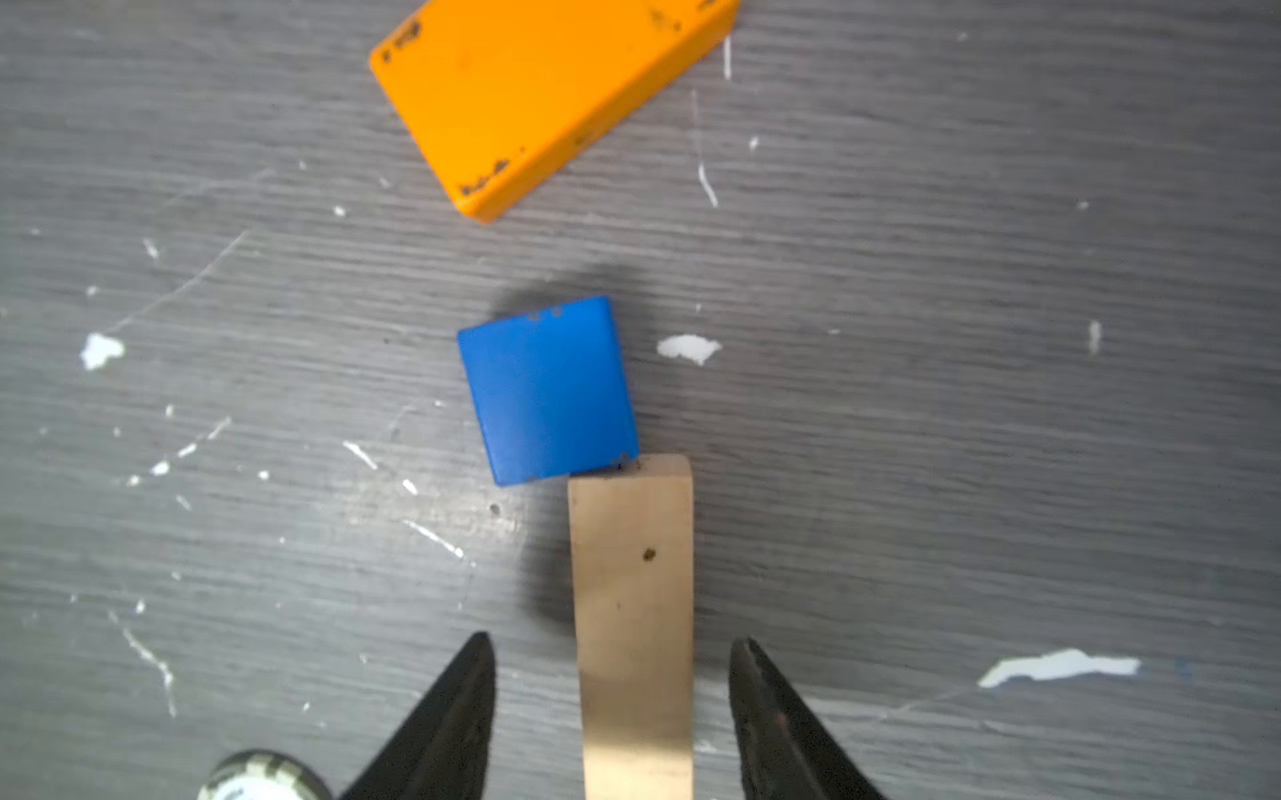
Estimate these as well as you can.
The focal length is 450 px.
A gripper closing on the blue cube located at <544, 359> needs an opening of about 2.9 cm.
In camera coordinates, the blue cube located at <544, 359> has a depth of 8.3 cm.
